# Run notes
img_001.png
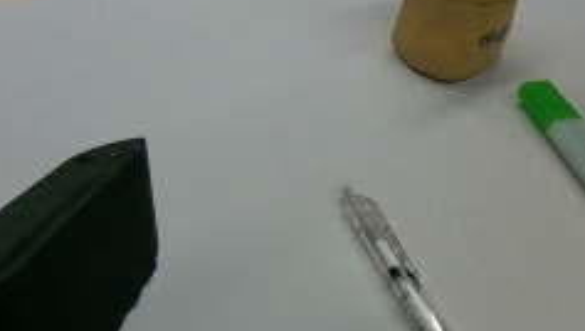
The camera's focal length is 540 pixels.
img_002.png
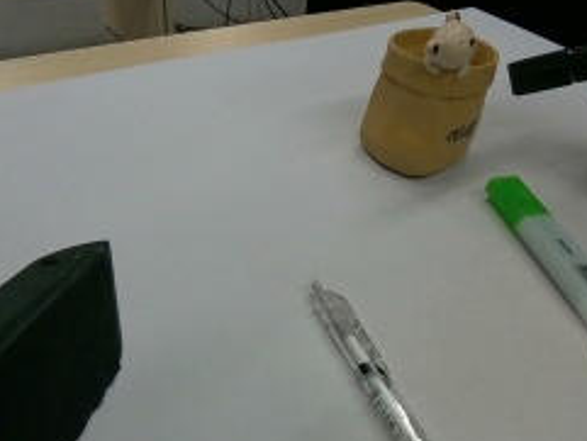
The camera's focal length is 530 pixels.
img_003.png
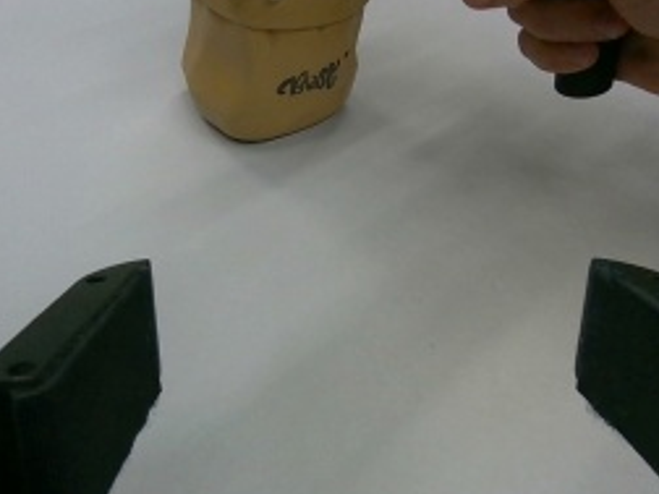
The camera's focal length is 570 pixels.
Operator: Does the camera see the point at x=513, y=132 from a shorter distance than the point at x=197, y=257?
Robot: No.
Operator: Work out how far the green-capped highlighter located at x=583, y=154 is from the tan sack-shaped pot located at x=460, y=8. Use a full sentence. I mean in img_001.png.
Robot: The segment joining the green-capped highlighter located at x=583, y=154 and the tan sack-shaped pot located at x=460, y=8 has a length of 11.2 cm.
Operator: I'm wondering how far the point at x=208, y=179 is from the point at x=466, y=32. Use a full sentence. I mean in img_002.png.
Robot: The actual distance between the point at x=466, y=32 and the point at x=208, y=179 is close to 17.5 cm.
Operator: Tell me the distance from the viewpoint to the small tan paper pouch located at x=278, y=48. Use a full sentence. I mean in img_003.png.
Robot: The range from the camera to the small tan paper pouch located at x=278, y=48 is 23.1 cm.
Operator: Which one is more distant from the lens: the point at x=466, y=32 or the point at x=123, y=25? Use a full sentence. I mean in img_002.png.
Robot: Of the point at x=466, y=32 and the point at x=123, y=25, the camera is farther from the point at x=123, y=25.
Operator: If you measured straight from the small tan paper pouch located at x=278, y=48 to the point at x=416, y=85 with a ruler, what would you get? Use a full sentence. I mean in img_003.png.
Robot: A string stretched from the small tan paper pouch located at x=278, y=48 to the point at x=416, y=85 would measure 11.2 cm.
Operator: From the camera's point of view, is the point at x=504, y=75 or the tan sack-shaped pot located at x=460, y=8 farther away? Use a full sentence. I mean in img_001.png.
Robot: Comparing the tan sack-shaped pot located at x=460, y=8 with the point at x=504, y=75, the object at greater depth is the point at x=504, y=75.
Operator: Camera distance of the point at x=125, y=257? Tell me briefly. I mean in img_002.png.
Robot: The point at x=125, y=257 is at a depth of 27.3 cm.
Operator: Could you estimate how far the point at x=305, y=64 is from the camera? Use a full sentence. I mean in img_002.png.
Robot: The distance from the camera to the point at x=305, y=64 is 48.0 cm.
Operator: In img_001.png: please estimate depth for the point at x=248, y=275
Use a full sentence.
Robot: The range from the camera to the point at x=248, y=275 is 23.7 cm.
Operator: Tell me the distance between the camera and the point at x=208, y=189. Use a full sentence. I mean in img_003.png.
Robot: From where the picture was taken, the point at x=208, y=189 is about 24.8 cm away.
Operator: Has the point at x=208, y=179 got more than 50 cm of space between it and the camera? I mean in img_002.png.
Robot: No.
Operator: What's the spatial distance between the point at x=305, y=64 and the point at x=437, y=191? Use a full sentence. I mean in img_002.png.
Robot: Between the point at x=305, y=64 and the point at x=437, y=191, the distance is 20.0 cm.
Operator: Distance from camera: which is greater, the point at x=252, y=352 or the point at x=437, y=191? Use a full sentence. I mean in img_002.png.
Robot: Comparing how far the point at x=252, y=352 and the point at x=437, y=191 are from the camera, the farther is the point at x=437, y=191.
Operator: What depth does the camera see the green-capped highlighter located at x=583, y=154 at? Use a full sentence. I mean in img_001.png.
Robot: The estimated depth of the green-capped highlighter located at x=583, y=154 from the camera is 28.0 cm.
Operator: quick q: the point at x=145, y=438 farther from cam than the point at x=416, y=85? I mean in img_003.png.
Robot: No.
